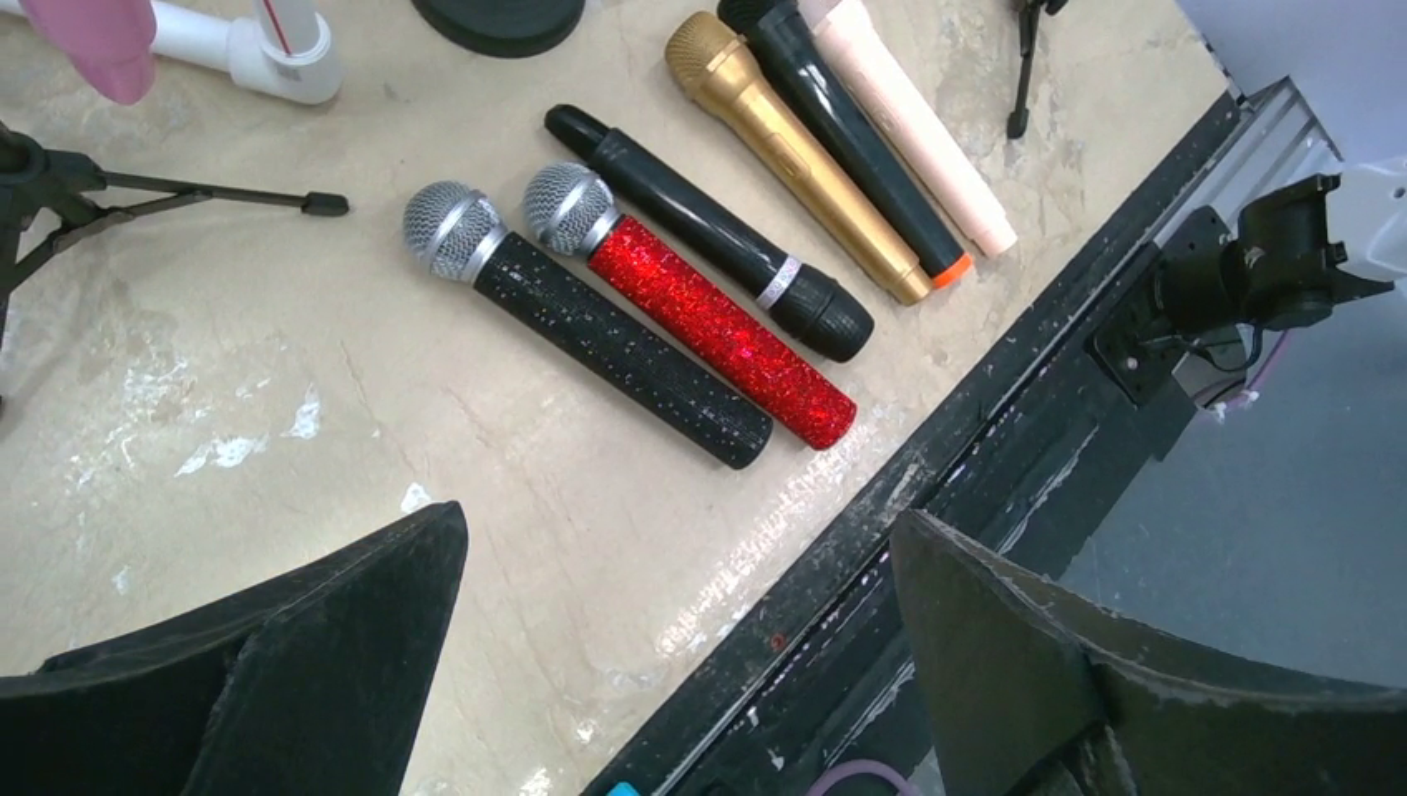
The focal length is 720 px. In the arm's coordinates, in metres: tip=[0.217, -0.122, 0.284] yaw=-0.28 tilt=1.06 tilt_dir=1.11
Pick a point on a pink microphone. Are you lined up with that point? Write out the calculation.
Pink microphone: at (105, 57)
Spot straight below the gripper: (548, 531)
Gap right in the image: about -0.163 m
Gap up in the image: about 0.148 m
Image right, in the arm's axes = (cos(yaw), sin(yaw)) = (cos(-0.28), sin(-0.28)) = (0.961, -0.276)
Image up, in the arm's axes = (-sin(yaw), cos(yaw)) = (0.276, 0.961)
Move = gap right * image right + gap up * image up = -0.163 * (0.961, -0.276) + 0.148 * (0.276, 0.961) = (-0.116, 0.187) m
Target = tip + move = (0.217, -0.122) + (-0.116, 0.187) = (0.101, 0.065) m
Length of the move = sqrt((-0.116)^2 + 0.187^2) = 0.220 m
Lined up (within 0.02 m)? 0.220 >= 0.02, so no
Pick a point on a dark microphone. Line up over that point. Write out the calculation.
Dark microphone: at (818, 314)
Spot straight below the gripper: (548, 531)
Gap right in the image: about 0.154 m
Gap up in the image: about 0.132 m
Image right, in the arm's axes = (cos(yaw), sin(yaw)) = (cos(-0.28), sin(-0.28)) = (0.961, -0.276)
Image up, in the arm's axes = (-sin(yaw), cos(yaw)) = (0.276, 0.961)
Move = gap right * image right + gap up * image up = 0.154 * (0.961, -0.276) + 0.132 * (0.276, 0.961) = (0.184, 0.084) m
Target = tip + move = (0.217, -0.122) + (0.184, 0.084) = (0.401, -0.038) m
Length of the move = sqrt(0.184^2 + 0.084^2) = 0.202 m
Already lined up (within 0.02 m)? 0.202 >= 0.02, so no
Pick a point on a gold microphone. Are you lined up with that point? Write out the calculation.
Gold microphone: at (710, 62)
Spot straight below the gripper: (548, 531)
Gap right in the image: about 0.079 m
Gap up in the image: about 0.280 m
Image right, in the arm's axes = (cos(yaw), sin(yaw)) = (cos(-0.28), sin(-0.28)) = (0.961, -0.276)
Image up, in the arm's axes = (-sin(yaw), cos(yaw)) = (0.276, 0.961)
Move = gap right * image right + gap up * image up = 0.079 * (0.961, -0.276) + 0.280 * (0.276, 0.961) = (0.153, 0.247) m
Target = tip + move = (0.217, -0.122) + (0.153, 0.247) = (0.370, 0.125) m
Length of the move = sqrt(0.153^2 + 0.247^2) = 0.291 m
Lined up (within 0.02 m)? 0.291 >= 0.02, so no
